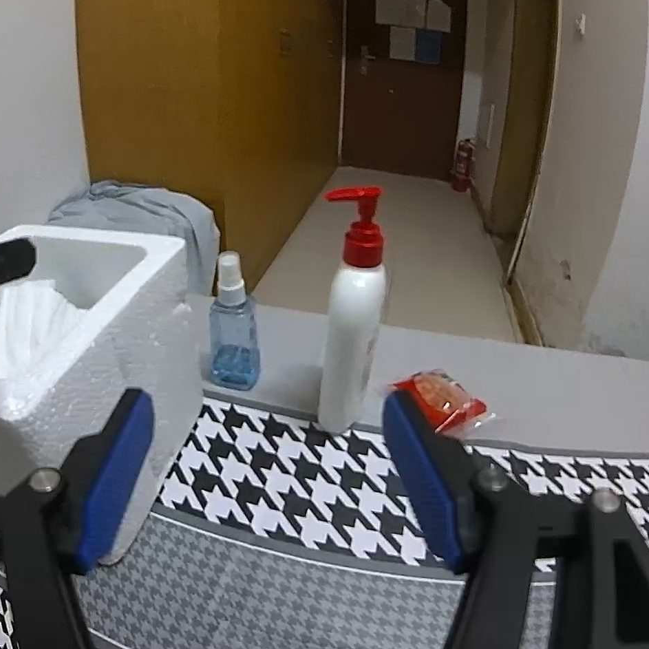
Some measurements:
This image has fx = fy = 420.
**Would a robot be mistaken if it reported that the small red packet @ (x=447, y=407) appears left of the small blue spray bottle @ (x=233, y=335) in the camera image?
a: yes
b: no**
a

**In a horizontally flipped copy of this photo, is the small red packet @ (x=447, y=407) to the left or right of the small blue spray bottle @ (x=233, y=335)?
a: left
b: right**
a

